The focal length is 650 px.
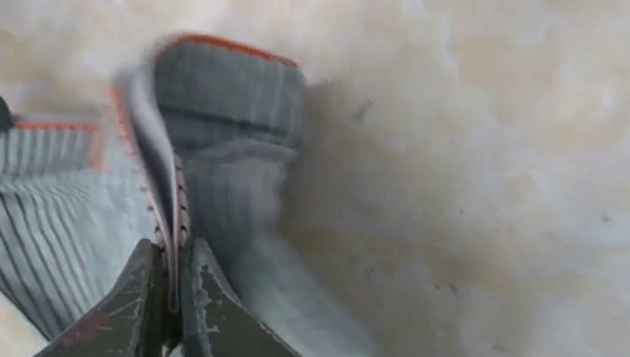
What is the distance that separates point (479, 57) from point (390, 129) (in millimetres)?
37

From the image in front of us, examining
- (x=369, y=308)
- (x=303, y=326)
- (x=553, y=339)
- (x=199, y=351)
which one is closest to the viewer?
(x=199, y=351)

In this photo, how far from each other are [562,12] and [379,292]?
4.22 inches

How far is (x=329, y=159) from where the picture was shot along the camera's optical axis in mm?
243

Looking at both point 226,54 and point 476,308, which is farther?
point 476,308

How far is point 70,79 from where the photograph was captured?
0.30 meters

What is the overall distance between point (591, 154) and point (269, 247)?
101 mm

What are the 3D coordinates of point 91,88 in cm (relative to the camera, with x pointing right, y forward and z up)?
(-10.4, 28.9, 4.2)

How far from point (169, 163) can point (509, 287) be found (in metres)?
0.12

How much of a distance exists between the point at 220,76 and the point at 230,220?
0.141 feet

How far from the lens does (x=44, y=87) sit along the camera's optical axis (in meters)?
0.30

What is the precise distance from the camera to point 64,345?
0.268 ft

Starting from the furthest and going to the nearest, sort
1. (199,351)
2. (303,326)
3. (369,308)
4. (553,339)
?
1. (369,308)
2. (553,339)
3. (303,326)
4. (199,351)

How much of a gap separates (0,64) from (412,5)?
21.4 centimetres

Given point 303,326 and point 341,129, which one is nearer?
point 303,326

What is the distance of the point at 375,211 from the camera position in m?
0.23

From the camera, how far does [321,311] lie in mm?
182

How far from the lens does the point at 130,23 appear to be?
0.926 ft

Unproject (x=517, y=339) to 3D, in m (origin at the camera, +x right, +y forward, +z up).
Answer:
(0.061, 0.216, -0.050)

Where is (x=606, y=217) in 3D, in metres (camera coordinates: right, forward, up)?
(0.084, 0.209, -0.011)

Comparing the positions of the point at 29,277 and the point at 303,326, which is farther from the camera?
the point at 29,277

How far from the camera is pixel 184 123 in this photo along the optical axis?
0.622ft

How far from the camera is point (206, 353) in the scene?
83 millimetres
